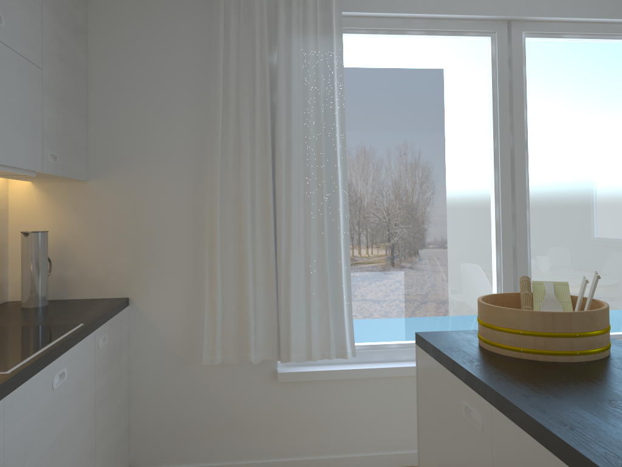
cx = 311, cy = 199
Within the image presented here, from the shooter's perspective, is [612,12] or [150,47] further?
[612,12]

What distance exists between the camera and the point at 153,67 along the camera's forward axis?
2.82 meters

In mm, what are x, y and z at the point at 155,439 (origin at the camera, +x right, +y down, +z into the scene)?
(-799, 1236, 2766)

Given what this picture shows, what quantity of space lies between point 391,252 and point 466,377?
1.60 meters

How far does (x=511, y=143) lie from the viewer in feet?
10.2

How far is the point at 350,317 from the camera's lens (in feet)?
9.34

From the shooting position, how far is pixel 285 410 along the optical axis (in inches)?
112

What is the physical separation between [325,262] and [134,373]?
1.13 m

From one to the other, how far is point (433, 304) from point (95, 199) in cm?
192

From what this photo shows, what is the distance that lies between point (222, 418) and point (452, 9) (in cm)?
254

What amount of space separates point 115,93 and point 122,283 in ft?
3.22

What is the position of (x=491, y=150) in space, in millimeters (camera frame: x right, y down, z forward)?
(1042, -282, 3098)

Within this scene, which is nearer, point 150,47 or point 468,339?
point 468,339

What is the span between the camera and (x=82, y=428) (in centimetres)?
200

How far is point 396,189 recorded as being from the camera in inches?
119

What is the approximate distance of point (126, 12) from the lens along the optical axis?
9.21 ft

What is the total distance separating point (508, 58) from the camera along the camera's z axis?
3.09m

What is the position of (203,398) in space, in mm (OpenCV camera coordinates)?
(-561, 1035, 2797)

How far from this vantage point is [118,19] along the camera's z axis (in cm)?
280

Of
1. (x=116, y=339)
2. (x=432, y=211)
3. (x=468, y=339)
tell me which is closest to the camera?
(x=468, y=339)

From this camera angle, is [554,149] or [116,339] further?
[554,149]

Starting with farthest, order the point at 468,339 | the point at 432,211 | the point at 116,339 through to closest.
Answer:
the point at 432,211 > the point at 116,339 > the point at 468,339

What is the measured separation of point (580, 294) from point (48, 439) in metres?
1.75
